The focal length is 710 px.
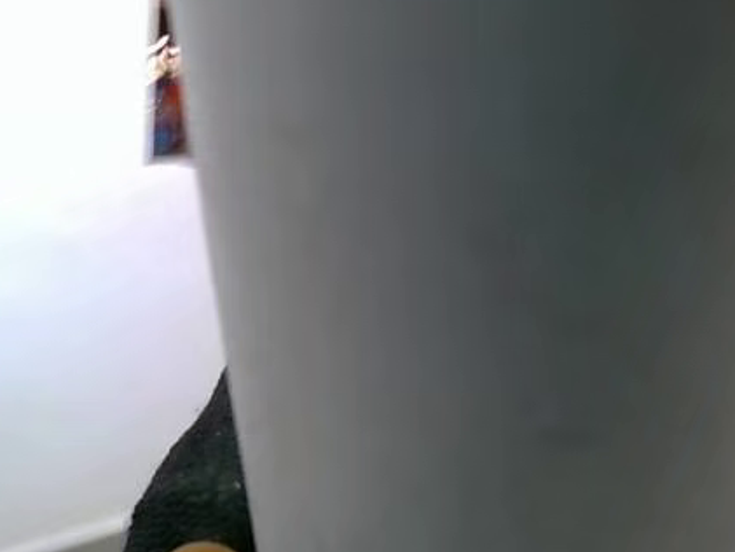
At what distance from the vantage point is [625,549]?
2.21 inches

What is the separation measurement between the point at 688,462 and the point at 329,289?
1.19 inches

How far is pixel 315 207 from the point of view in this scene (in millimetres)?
51

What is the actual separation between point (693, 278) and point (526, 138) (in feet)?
0.050

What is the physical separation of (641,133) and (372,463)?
0.106 ft

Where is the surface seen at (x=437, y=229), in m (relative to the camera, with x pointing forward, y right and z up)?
(0.048, 0.005, 0.003)

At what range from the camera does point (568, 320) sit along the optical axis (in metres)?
0.049

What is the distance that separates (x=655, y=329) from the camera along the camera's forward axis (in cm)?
4.8

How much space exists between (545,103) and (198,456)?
5.0 centimetres

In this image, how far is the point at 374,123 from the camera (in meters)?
0.047

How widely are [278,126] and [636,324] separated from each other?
0.029m

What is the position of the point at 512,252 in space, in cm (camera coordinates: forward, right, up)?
(4.7, 1.0, 0.2)

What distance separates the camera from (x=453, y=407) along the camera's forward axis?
0.174 ft

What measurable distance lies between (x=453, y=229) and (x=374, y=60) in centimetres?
1.2

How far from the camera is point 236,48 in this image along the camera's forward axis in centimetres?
5.0

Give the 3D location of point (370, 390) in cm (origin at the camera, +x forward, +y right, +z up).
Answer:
(5.5, 0.0, -0.9)

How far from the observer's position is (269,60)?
0.048 m

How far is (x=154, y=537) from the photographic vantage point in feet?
0.224
